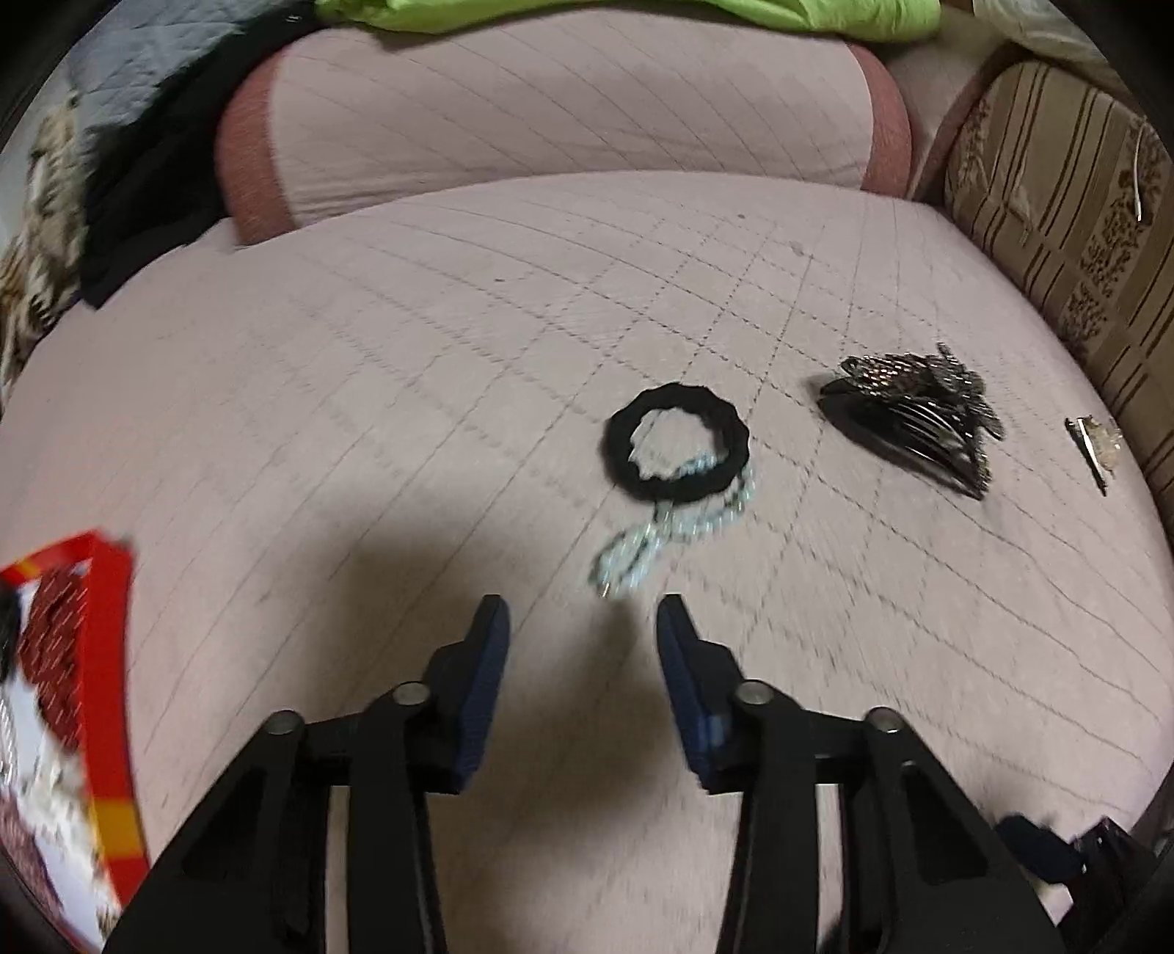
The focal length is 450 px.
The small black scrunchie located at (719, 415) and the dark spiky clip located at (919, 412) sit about 92 mm from each other.
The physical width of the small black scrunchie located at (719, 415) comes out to 58 mm.
